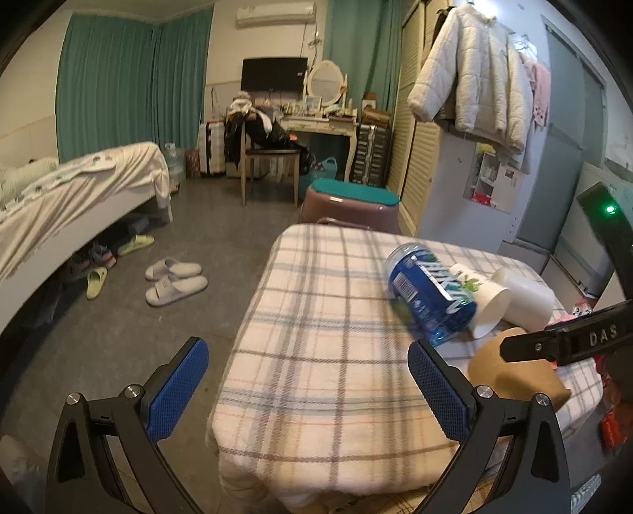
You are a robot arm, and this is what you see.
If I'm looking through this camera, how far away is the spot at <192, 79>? 214.4 cm.
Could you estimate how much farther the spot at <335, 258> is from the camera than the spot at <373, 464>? 22.3 cm.
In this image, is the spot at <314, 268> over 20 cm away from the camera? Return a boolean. True
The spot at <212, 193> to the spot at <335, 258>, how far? 206.1 cm.
